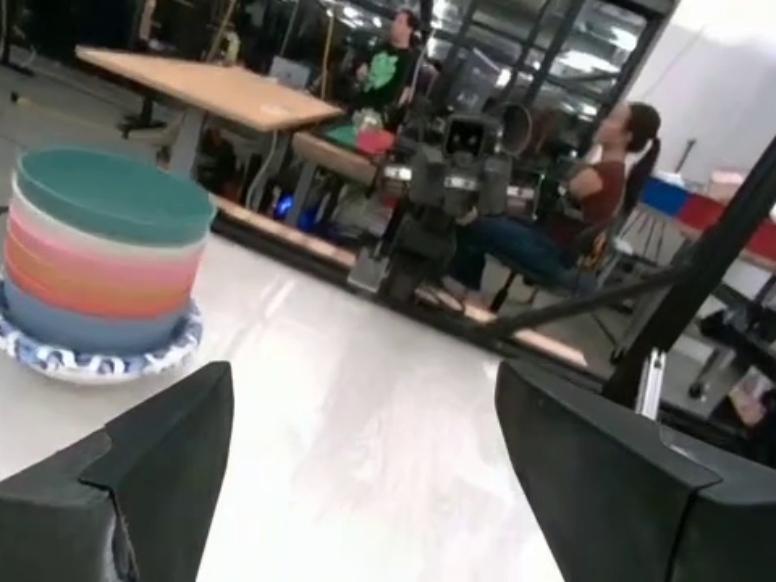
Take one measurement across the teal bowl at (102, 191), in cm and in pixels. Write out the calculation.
True span ≈ 14.4 cm
Edges: (15, 172), (211, 221)
Span in the image = √((211 - 15)² + (221 - 172)²) = 202 px
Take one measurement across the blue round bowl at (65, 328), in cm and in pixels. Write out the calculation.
True span ≈ 13.2 cm
Edges: (7, 307), (172, 336)
Span in the image = √((172 - 7)² + (336 - 307)²) = 168 px
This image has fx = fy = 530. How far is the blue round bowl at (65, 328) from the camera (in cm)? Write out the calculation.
Depth = focal length × true span / span in the image = 530 × 13.2 / 168 = 41.6 cm
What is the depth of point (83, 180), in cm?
45.4
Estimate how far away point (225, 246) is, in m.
0.861
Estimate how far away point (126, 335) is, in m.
0.424
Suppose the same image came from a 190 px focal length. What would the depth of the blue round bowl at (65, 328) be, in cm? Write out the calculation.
Depth = focal length × true span / span in the image = 190 × 13.2 / 168 = 14.9 cm
